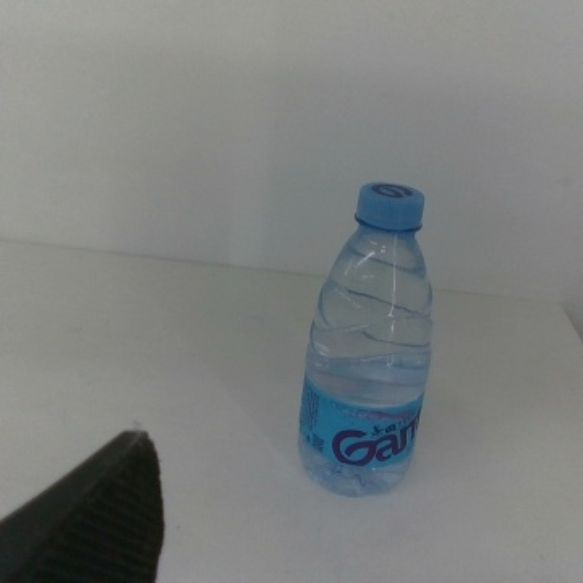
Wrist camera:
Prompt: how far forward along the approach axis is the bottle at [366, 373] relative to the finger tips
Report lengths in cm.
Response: Approx. 22.3 centimetres.

